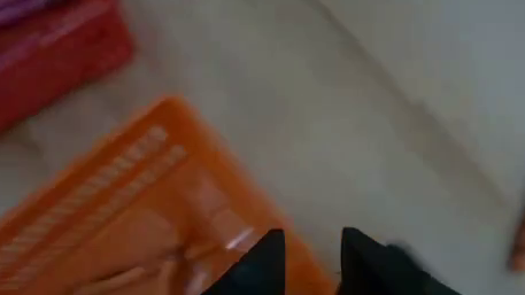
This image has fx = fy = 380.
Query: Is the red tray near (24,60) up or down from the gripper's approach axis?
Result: Up
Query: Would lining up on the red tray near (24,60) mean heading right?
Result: No
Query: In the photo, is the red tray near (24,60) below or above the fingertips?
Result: Above
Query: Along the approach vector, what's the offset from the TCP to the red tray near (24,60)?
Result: 8.8 centimeters
